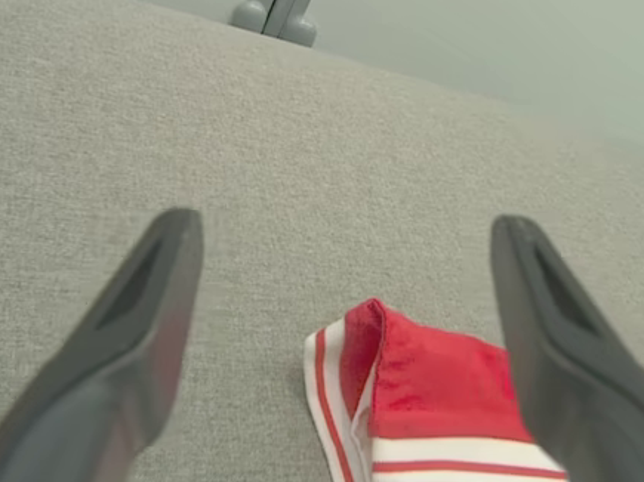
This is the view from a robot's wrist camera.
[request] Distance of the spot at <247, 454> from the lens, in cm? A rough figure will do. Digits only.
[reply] 26
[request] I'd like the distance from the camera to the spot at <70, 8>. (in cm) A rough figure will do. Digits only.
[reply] 42
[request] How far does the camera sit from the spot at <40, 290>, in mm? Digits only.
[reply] 265
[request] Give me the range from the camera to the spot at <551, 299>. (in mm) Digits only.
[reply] 89
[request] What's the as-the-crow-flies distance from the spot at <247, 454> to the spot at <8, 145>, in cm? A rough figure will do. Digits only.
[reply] 17
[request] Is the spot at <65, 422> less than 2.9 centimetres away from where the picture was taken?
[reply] No
